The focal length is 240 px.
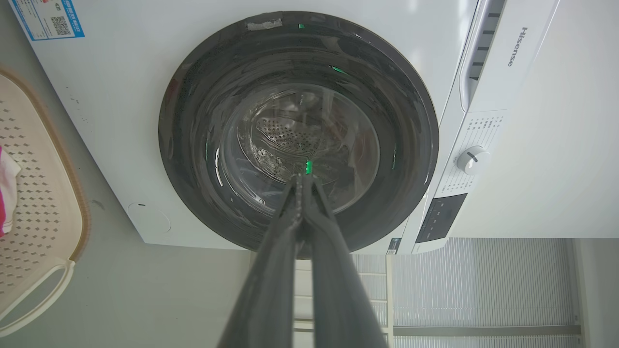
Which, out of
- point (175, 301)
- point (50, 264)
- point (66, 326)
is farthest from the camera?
point (175, 301)

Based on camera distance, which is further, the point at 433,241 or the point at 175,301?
the point at 175,301

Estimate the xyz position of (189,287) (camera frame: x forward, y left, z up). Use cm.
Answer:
(91.9, 47.1, -47.9)

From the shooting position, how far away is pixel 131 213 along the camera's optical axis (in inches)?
23.03

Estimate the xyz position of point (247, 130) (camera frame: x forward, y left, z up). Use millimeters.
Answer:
(458, 119, 69)

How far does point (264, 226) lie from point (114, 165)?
353mm

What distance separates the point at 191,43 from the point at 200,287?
1.006 metres

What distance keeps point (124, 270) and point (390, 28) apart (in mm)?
820

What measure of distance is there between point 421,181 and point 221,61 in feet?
1.281

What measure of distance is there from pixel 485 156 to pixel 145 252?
0.907 meters

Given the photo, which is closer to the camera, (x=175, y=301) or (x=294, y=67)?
(x=294, y=67)

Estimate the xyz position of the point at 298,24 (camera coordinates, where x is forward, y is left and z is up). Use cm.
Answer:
(31.5, 1.5, 18.9)

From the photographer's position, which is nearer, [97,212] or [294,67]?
[294,67]

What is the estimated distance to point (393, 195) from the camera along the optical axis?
0.459 m

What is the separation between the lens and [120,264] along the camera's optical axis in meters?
0.600

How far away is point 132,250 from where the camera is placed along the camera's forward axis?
2.108 feet

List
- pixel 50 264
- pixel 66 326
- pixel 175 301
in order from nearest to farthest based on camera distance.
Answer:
pixel 50 264, pixel 66 326, pixel 175 301

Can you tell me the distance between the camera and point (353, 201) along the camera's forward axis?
0.503 metres

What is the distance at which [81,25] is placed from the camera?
13.95 inches

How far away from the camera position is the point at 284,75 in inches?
14.26

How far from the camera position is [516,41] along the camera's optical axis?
0.354 m

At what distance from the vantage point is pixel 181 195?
46.9cm

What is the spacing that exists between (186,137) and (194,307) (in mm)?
870
